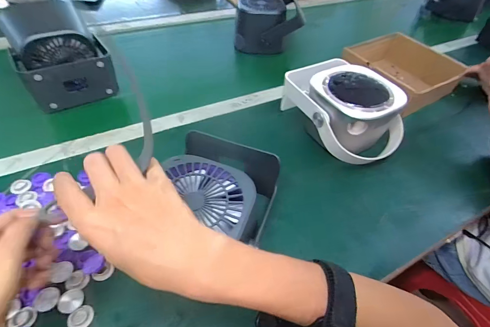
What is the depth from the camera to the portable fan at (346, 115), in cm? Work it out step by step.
Opposite edges: (280, 103), (407, 103)
Real size parallel to the image plane ≈ 23.9 cm
Size in the image = 407 - 280 = 127 px
Focal length ≈ 270 px
Distance = focal length * real size / size in the image = 270 * 23.9 / 127 = 50.8 cm
